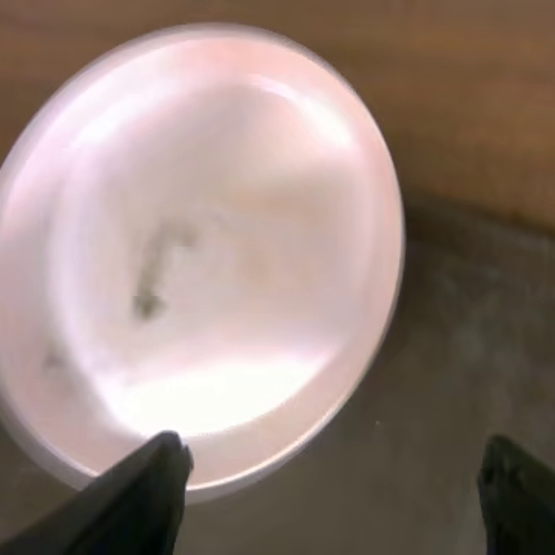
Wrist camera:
Relative to my fingers, the small tray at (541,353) is on my right.
In camera coordinates, the small tray has a depth of 19 cm.
